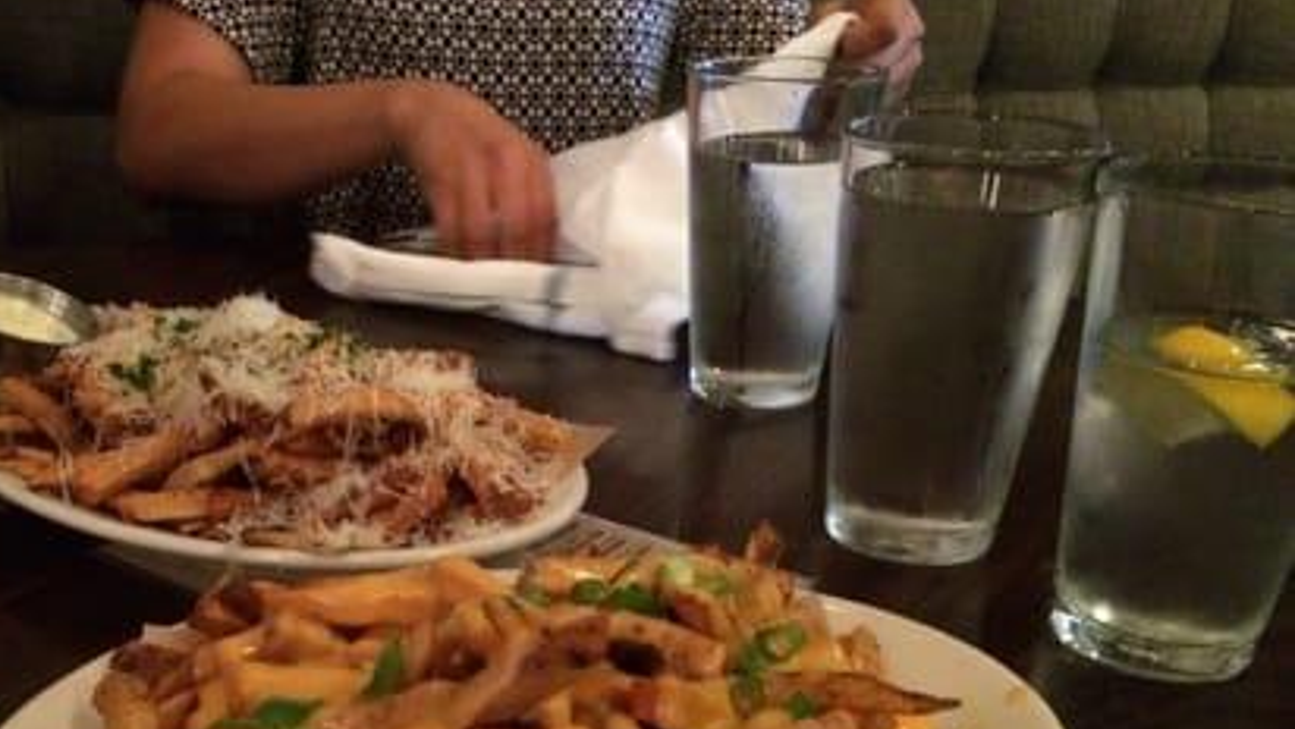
- Guess how far the lemon wedge at x=1230, y=381 is from the lens. Give it in cm.
- 73.3 cm
- Camera distance of pixel x=39, y=573, in cm?
- 82.0 cm
- What is the direct line distance between the white cloth napkin at x=601, y=227 and the lemon wedge at x=1230, y=381, in cm?
- 42.1 cm
- How far is the glass of water at x=947, y=322 to pixel x=1246, y=516, in cm?
- 12.5 cm
- Distance of the glass of water at x=947, y=322 from the lens, in cm?
- 81.6 cm
- Along the viewing direction, how far away is the white cloth napkin at x=601, y=227, in cm?
- 110.7 cm
- Is pixel x=249, y=133 farther from the camera than pixel x=1246, y=516, or is it the other way around?
- Pixel x=249, y=133
- How far is pixel x=806, y=230 from where the picture was taken, in cm?
- 97.7 cm
